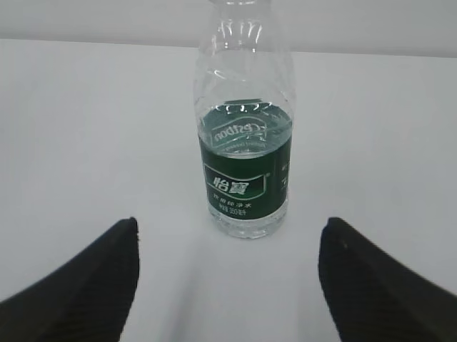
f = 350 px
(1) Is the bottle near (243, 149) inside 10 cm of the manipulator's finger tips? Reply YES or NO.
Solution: YES
